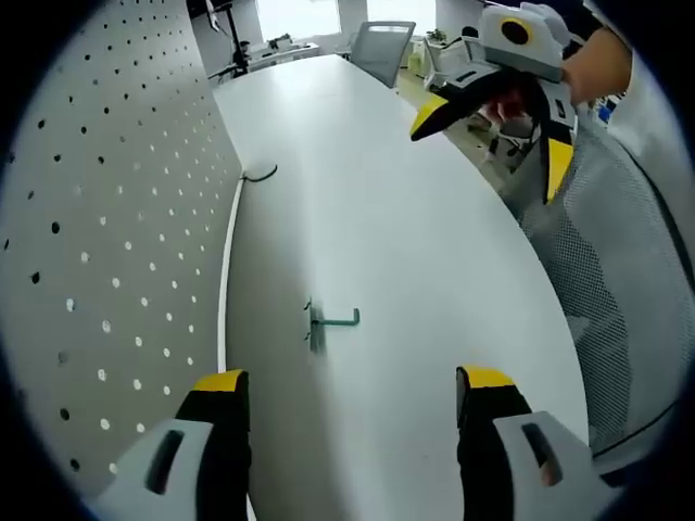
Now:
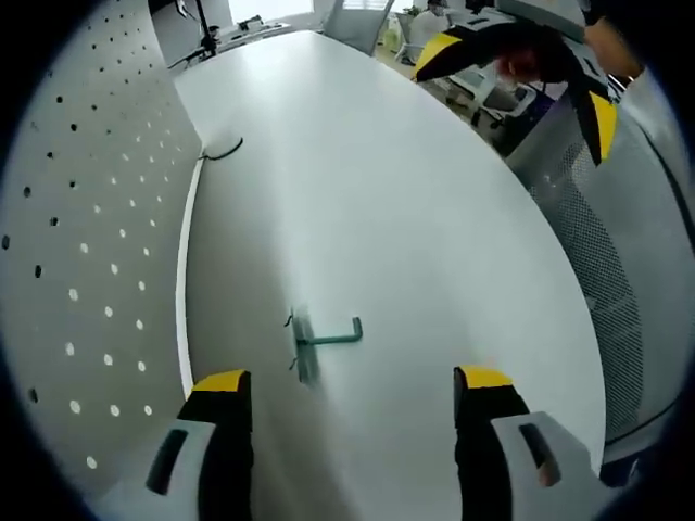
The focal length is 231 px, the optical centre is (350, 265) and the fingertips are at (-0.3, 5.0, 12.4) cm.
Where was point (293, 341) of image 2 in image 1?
[309, 321]
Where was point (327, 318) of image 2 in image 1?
[336, 305]
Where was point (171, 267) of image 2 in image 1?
[214, 276]
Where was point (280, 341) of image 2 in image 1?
[299, 320]
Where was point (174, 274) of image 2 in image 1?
[217, 282]
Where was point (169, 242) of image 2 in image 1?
[212, 254]
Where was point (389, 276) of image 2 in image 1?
[386, 279]
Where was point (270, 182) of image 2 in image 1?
[300, 205]
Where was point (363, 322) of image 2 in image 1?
[361, 313]
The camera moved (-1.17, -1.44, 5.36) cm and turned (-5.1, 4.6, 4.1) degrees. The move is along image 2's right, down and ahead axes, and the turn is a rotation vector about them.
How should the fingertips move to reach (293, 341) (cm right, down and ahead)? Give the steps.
Match in image 1: (309, 321)
Lens distortion: small
With the camera's turn undone = (309, 321) rotated by (5.1, -4.6, -4.1) degrees = (294, 304)
Parallax in y = 304 - 341 = -37 px
Pixels from centre = 304 - 265 = 39 px
Depth = (focal length × move down - pixels from centre × move ahead) / parallax = (231 × (-1.44) - 39 × 5.36) / (-37) = (-332.64 - 209.04) / (-37) = -541.68 / (-37) = 14.6 cm
Right of the camera ≈ -3.8 cm
Down from the camera ≈ 5.2 cm
From the fingertips = (right, down, depth) - fingertips = (-3.8, 5.2, 14.6) - (-0.3, 5.0, 12.4) = (-3.5, 0.2, 2.2) cm
Between the fingers? no
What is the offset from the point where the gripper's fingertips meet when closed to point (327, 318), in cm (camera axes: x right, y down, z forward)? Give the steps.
Match in image 1: (336, 305)
Lens distortion: small
With the camera's turn undone = (336, 305) rotated by (5.1, -4.6, -4.1) degrees = (320, 286)
Parallax in y = 286 - 318 = -32 px
Pixels from centre = 286 - 265 = 21 px
Depth = (focal length × move down - pixels from centre × move ahead) / parallax = (231 × (-1.44) - 21 × 5.36) / (-32) = (-332.64 - 112.56) / (-32) = -445.2 / (-32) = 13.9 cm
Right of the camera = (x - centre x) × depth / focal length = (327 - 350) × 13.9 / 231 = -1.4 cm
Down from the camera = (y - centre y) × depth / focal length = (318 - 265) × 13.9 / 231 = 3.2 cm
From the fingertips = (right, down, depth) - fingertips = (-1.4, 3.2, 13.9) - (-0.3, 5.0, 12.4) = (-1.1, -1.8, 1.5) cm
Between the fingers? maybe
